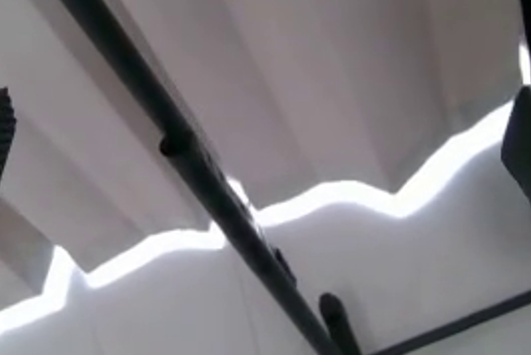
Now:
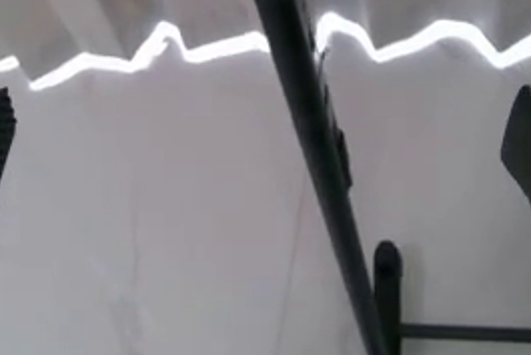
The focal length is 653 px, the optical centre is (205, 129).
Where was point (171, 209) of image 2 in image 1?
[134, 335]
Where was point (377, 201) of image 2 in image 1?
[304, 260]
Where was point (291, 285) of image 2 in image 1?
out of view
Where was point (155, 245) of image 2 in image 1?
out of view
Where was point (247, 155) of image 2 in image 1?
[182, 261]
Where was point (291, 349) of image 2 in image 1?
out of view
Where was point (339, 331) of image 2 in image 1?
out of view
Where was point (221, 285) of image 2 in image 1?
out of view
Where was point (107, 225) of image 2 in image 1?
out of view
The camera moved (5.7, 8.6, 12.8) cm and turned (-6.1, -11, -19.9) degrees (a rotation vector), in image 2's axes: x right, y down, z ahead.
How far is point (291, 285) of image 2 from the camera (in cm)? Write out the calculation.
Same point in image 1: out of view, so can't triangulate
Estimated depth ≈ 93.8 cm
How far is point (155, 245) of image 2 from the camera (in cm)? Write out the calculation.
Same point in image 1: out of view, so can't triangulate
Estimated depth ≈ 104.8 cm
